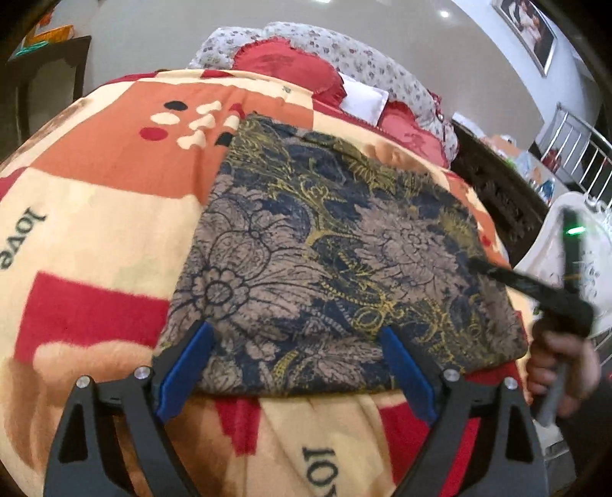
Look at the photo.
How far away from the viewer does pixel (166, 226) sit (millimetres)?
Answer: 140
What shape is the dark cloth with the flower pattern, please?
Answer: Roughly rectangular
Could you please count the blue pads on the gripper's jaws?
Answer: Two blue pads
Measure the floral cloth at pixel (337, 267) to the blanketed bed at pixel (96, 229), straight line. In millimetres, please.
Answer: 169
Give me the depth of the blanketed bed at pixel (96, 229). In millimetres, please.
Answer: 112
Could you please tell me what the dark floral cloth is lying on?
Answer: The dark floral cloth is lying on the bed, on top of the patterned blanket.
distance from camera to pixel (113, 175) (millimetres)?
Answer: 140
